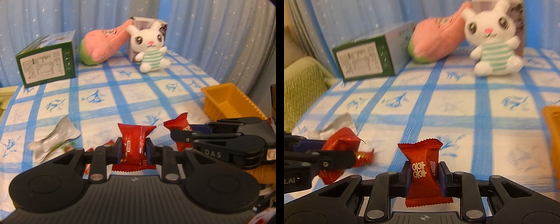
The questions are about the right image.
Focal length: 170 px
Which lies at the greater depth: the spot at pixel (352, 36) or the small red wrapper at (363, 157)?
the spot at pixel (352, 36)
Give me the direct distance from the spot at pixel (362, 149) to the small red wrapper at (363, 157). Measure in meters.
0.040 m
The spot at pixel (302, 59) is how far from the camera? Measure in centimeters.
106.2 cm
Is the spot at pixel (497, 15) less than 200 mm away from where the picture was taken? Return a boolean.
false
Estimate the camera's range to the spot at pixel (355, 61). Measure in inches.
18.3 in
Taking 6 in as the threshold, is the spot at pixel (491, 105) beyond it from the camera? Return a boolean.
true
